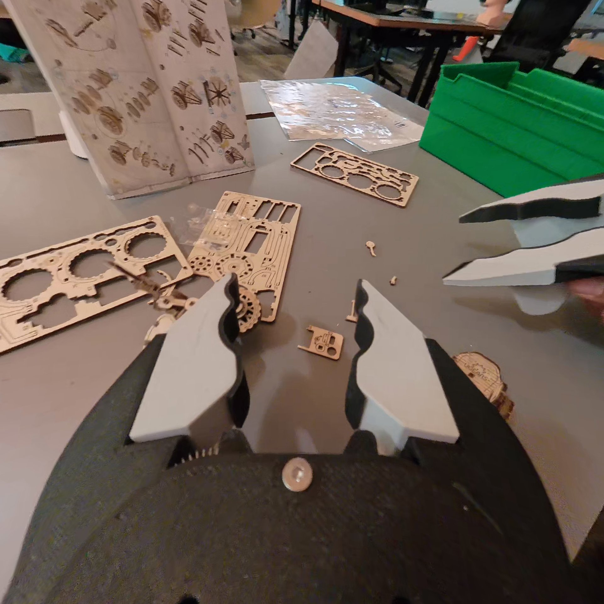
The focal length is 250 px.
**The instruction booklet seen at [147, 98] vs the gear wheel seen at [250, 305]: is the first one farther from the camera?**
Yes

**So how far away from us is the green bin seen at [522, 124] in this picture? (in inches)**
12.3 inches

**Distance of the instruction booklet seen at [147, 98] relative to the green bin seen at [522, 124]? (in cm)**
43.0 centimeters

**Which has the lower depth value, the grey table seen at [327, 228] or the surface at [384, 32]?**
The grey table seen at [327, 228]

